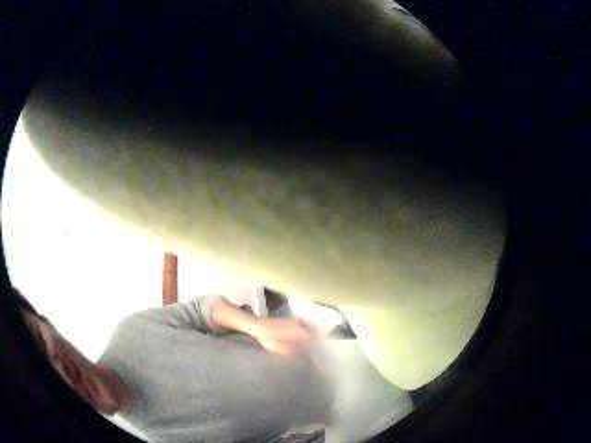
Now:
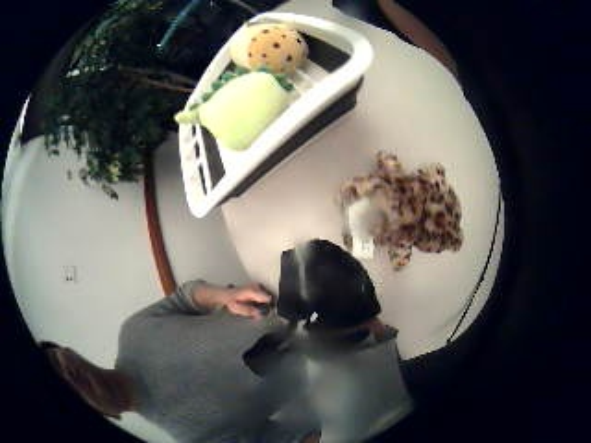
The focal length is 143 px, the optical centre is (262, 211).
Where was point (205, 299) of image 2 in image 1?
[233, 324]
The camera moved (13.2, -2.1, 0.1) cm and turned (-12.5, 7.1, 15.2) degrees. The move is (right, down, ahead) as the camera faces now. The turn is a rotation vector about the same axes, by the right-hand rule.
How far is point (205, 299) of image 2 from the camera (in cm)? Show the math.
Match in image 1: (233, 324)
Lens distortion: too large to triangulate
Estimated depth: about 39.8 cm
